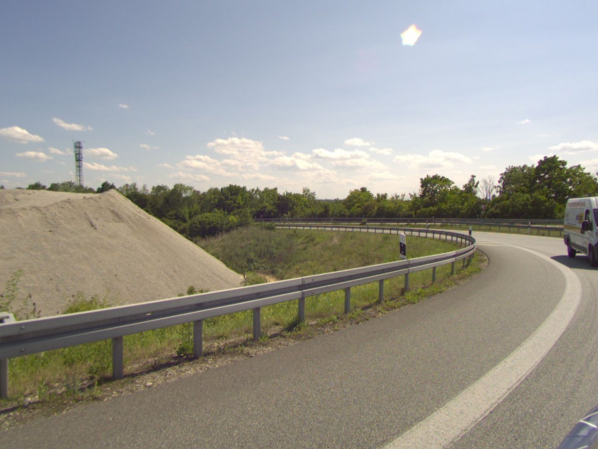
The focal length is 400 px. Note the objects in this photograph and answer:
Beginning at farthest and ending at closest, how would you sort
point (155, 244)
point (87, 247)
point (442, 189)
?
1. point (442, 189)
2. point (155, 244)
3. point (87, 247)

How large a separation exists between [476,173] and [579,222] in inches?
2487

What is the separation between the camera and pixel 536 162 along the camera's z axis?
69943 millimetres

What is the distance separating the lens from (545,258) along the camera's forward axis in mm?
17816

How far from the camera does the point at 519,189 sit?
67.8 m

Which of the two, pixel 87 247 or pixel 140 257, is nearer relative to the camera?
pixel 87 247

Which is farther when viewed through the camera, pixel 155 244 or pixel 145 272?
pixel 155 244

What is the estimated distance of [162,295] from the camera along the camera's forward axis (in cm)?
2877

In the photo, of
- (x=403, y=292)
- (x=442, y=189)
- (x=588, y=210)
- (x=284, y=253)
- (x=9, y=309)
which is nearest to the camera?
(x=403, y=292)

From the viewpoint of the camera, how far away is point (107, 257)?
28981 mm

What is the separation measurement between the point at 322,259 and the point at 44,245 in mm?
27917

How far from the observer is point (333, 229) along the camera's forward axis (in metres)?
64.0

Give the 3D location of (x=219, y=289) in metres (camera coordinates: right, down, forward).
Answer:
(-6.92, 5.34, 34.27)

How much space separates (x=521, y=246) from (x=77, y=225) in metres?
30.9

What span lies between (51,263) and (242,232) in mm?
36588

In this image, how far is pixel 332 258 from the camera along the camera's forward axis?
1754 inches

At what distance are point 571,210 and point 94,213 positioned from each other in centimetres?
3244

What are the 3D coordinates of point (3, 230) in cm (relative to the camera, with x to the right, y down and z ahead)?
(-2036, 42, 2627)

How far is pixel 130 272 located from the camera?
94.7 ft

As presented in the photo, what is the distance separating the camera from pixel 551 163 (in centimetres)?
6429

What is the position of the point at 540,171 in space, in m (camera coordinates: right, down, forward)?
(37.74, -7.97, 66.25)

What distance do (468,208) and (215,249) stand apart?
42.3m

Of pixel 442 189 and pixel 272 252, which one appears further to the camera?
pixel 442 189
